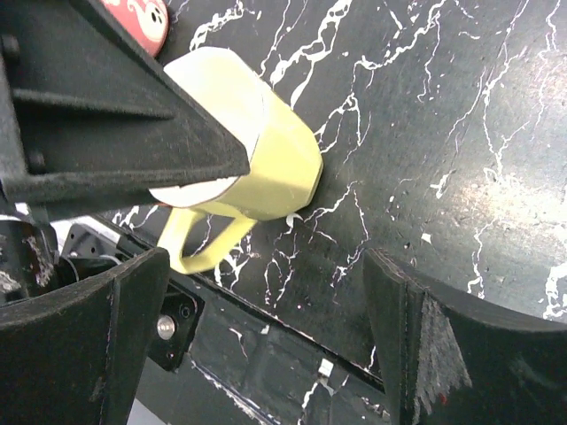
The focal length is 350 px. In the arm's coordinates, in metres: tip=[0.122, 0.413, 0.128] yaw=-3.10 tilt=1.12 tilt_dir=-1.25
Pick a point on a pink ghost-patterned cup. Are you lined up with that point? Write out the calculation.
Pink ghost-patterned cup: at (144, 19)
Where the gripper would land if it went straight down: (346, 262)
Gap right in the picture ≈ -0.175 m
Gap up in the picture ≈ 0.229 m
Picture right, in the arm's axes = (cos(yaw), sin(yaw)) = (cos(-3.10), sin(-3.10)) = (-0.999, -0.042)
Picture up, in the arm's axes = (-sin(yaw), cos(yaw)) = (0.042, -0.999)
Move = gap right · picture right + gap up · picture up = -0.175 · (-0.999, -0.042) + 0.229 · (0.042, -0.999) = (0.184, -0.221) m
Target = tip + move = (0.122, 0.413) + (0.184, -0.221) = (0.306, 0.192) m
Length of the move = √(0.184² + (-0.221)²) = 0.288 m
Lined up (within 0.02 m)? 0.288 ≥ 0.02, so no
